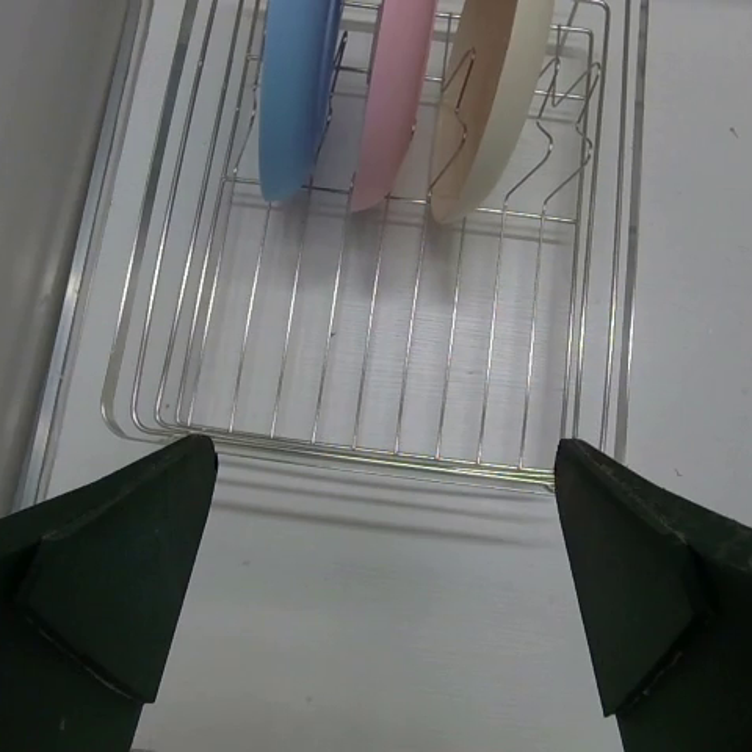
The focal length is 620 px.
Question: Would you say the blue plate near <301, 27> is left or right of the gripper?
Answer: left

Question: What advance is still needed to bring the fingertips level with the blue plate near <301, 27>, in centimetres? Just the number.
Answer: 26.3

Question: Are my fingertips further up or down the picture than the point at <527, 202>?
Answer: Down

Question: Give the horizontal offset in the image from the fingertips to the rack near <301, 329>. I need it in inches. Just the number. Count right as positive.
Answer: -3.0

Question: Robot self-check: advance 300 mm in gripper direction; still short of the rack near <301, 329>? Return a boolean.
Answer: False

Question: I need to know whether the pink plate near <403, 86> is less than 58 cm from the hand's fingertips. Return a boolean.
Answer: True

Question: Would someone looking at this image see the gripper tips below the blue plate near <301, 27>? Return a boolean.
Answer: True

